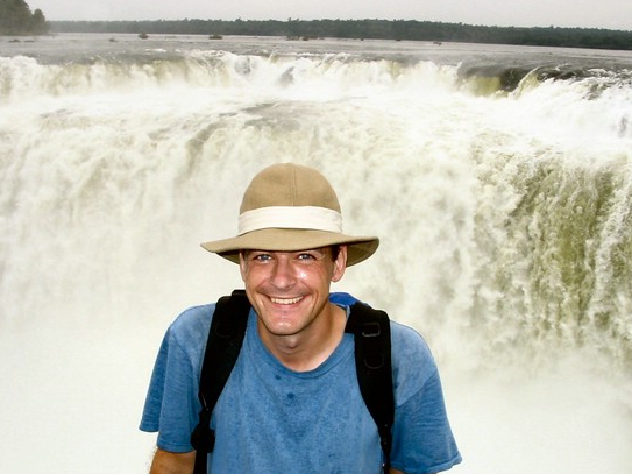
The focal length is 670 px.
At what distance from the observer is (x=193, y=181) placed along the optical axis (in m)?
8.44

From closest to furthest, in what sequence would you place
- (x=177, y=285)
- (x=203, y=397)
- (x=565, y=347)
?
1. (x=203, y=397)
2. (x=565, y=347)
3. (x=177, y=285)

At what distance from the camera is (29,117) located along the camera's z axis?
377 inches

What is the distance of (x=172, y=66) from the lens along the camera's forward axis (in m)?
13.1

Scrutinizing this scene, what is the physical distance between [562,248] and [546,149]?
55.4 inches

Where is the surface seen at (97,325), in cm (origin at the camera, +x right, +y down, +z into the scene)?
(-270, 109, 809)

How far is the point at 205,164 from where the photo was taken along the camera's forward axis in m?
8.47

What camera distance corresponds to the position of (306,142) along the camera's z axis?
27.9ft

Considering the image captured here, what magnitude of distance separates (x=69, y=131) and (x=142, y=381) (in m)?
3.81

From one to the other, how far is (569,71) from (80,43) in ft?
56.2

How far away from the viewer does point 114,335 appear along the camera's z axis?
792 cm

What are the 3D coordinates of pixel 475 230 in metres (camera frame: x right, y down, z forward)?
(1.69, -0.07, 7.16)

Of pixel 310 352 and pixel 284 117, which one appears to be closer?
pixel 310 352

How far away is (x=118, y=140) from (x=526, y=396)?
5.88 m

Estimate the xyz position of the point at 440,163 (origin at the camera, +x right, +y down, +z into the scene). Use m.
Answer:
(1.39, -0.82, 7.53)

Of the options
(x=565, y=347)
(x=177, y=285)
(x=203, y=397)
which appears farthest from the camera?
(x=177, y=285)

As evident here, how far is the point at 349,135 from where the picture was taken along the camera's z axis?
8509mm

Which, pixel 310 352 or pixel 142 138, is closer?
pixel 310 352

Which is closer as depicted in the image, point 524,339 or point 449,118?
point 524,339

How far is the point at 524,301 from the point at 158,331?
13.7ft

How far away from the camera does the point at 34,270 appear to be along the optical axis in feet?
27.5

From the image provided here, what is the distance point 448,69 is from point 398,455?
12079 millimetres

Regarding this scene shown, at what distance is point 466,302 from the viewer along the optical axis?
23.3 ft
